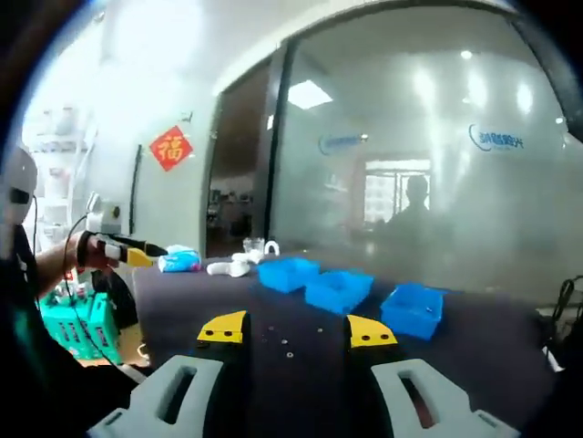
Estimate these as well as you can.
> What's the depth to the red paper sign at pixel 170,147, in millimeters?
1338 mm
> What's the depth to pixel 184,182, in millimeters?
1490 mm
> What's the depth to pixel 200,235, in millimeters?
1646 mm
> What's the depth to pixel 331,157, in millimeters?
793 mm
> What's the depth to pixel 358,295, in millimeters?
403 mm
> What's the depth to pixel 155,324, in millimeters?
234 mm
